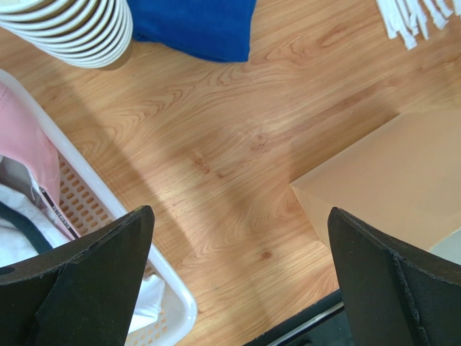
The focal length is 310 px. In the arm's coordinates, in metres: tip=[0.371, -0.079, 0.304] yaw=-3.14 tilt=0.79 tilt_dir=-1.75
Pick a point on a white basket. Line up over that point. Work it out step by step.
White basket: at (179, 306)
Where the gripper would land: (204, 167)
Gap right in the image ≈ -0.035 m
Gap up in the image ≈ -0.156 m
Image right, in the arm's axes = (cos(yaw), sin(yaw)) = (cos(-3.14), sin(-3.14)) = (-1.000, -0.002)
Image up, in the arm's axes = (-sin(yaw), cos(yaw)) = (0.002, -1.000)
Move = gap right · image right + gap up · image up = -0.035 · (-1.000, -0.002) + (-0.156) · (0.002, -1.000) = (0.035, 0.156) m
Target = tip + move = (0.371, -0.079) + (0.035, 0.156) = (0.406, 0.077) m
Distance to move = √(0.035² + 0.156²) = 0.160 m
Lined up to begin with (within 0.02 m)? 0.160 ≥ 0.02, so no
